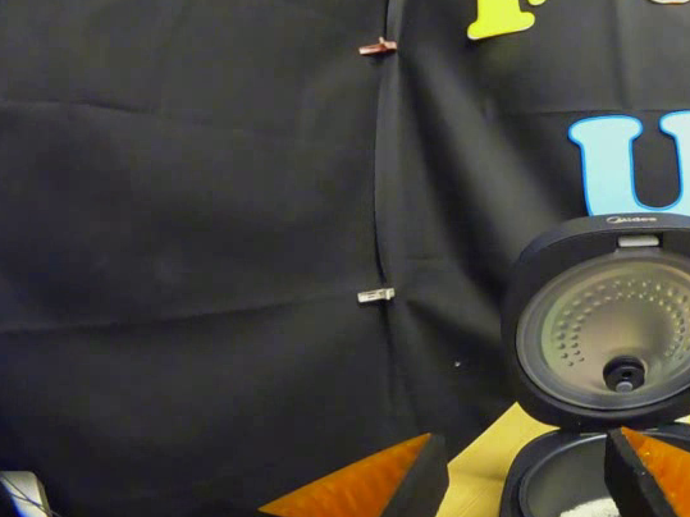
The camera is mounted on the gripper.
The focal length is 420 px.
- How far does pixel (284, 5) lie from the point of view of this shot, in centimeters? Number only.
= 82.5
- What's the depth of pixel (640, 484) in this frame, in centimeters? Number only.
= 7.9
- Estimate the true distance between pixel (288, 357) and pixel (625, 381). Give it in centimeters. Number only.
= 70.1
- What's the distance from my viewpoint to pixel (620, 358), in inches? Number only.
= 12.4
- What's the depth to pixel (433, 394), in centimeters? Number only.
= 104.8
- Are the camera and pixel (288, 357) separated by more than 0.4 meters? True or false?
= true
